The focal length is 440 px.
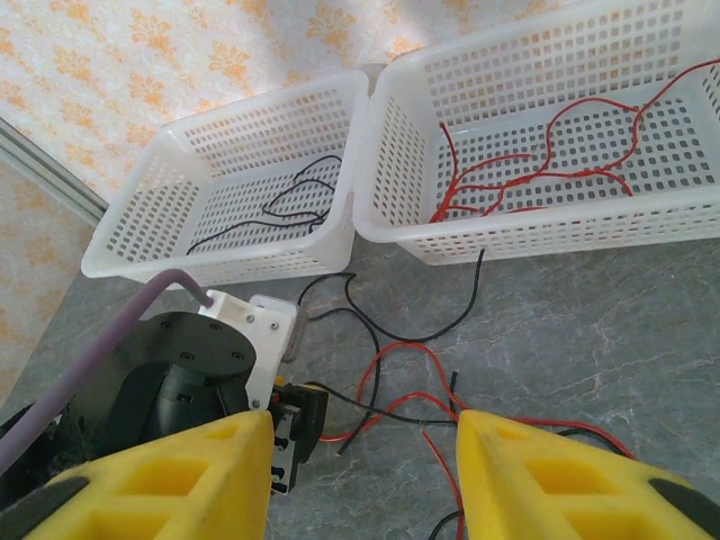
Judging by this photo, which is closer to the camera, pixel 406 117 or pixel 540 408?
pixel 540 408

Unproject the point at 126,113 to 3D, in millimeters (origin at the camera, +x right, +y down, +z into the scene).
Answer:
(-349, -225, 640)

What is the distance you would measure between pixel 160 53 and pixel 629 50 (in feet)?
1.771

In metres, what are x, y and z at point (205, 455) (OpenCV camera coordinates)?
(-0.026, 0.031, 0.071)

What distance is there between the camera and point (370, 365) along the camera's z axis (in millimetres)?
416

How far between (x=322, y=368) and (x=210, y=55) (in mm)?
406

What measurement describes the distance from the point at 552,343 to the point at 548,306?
0.035 metres

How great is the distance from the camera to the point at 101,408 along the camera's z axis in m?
0.188

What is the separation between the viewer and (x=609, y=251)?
1.289 ft

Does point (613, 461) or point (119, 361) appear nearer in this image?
point (613, 461)

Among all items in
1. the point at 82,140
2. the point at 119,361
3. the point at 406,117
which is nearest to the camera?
the point at 119,361

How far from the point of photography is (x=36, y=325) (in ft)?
2.370

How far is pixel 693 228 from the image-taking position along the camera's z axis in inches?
13.44

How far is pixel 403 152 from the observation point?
48.0 centimetres

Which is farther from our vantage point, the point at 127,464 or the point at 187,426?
the point at 187,426

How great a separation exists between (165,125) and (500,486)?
69.1 centimetres

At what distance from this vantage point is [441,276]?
1.463 ft

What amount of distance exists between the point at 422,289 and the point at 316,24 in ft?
1.049

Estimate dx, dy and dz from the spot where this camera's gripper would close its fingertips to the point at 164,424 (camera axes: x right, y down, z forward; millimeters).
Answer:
(-91, 37, 105)

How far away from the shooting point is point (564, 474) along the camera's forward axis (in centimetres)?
7.1

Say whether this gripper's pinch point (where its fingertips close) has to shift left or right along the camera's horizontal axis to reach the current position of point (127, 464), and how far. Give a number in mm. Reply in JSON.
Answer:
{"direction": "left", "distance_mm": 37}

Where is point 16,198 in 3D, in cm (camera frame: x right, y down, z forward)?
(-57.2, -11.1, 71.5)

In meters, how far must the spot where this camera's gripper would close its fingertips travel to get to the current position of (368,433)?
0.314

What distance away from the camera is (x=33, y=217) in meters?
0.735

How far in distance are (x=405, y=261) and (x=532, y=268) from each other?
0.129 meters

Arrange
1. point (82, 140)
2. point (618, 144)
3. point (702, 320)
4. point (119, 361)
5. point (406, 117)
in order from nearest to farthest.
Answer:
point (119, 361), point (702, 320), point (618, 144), point (406, 117), point (82, 140)

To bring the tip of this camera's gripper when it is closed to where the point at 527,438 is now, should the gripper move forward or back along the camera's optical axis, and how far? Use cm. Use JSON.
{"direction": "back", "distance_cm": 1.7}
